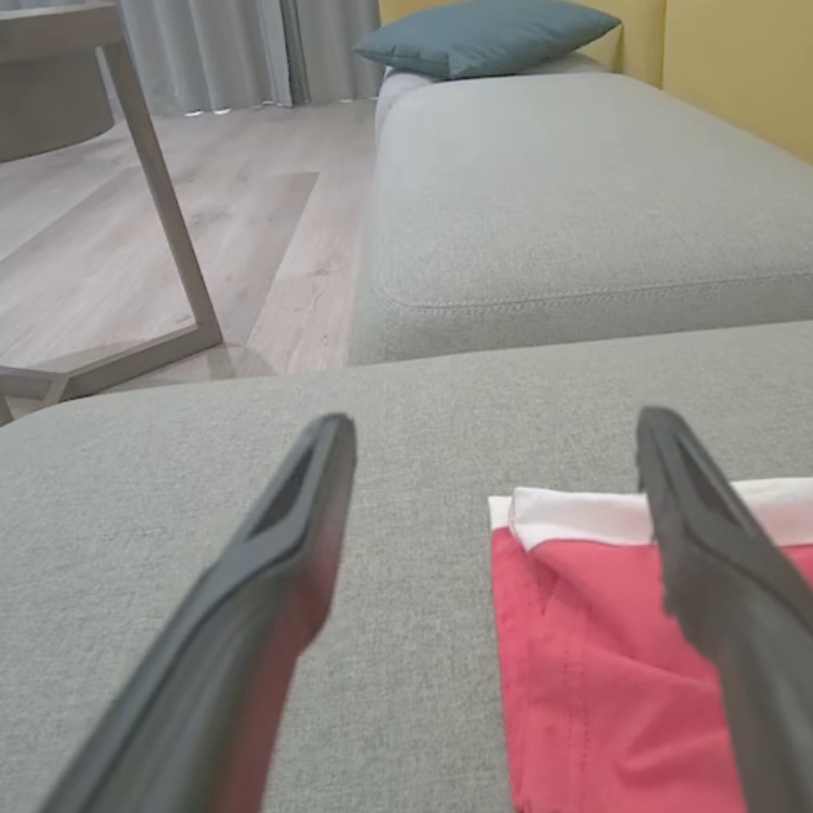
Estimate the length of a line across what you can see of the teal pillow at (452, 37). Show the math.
Real span ≈ 63.7 cm
Endpoints: (357, 45), (616, 25)
Apparent span = √((616 - 357)² + (45 - 25)²) = 260 px
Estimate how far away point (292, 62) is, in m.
3.427
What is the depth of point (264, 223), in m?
1.895
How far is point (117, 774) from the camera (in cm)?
5.5
